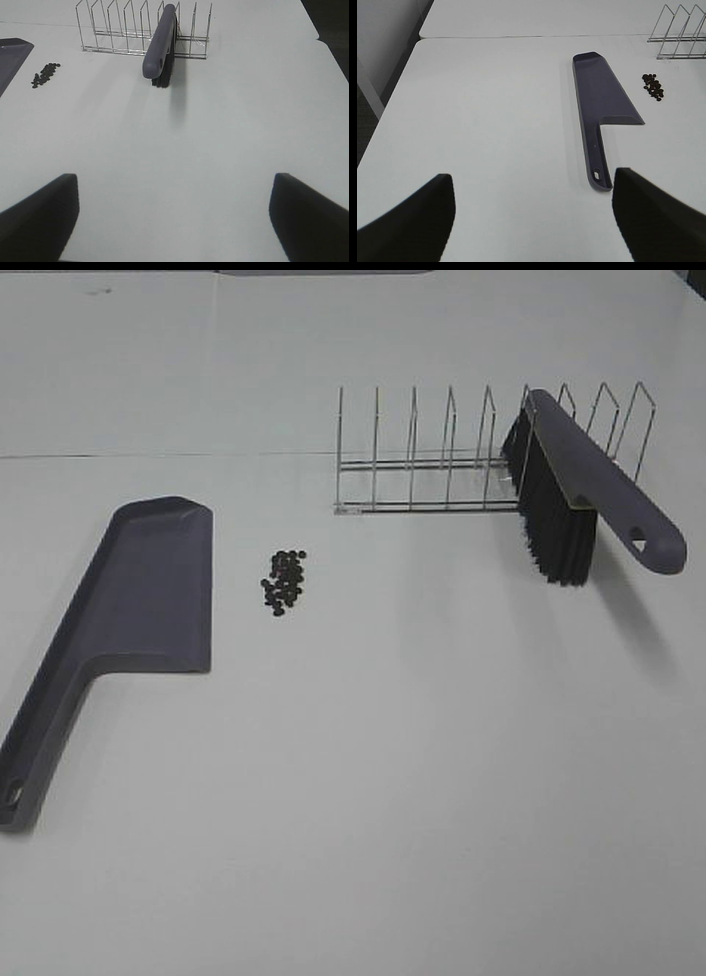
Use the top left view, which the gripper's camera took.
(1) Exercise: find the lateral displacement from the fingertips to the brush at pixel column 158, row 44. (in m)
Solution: left: 0.019 meters
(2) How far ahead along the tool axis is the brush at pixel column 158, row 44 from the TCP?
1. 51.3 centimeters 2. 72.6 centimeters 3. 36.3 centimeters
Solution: 3
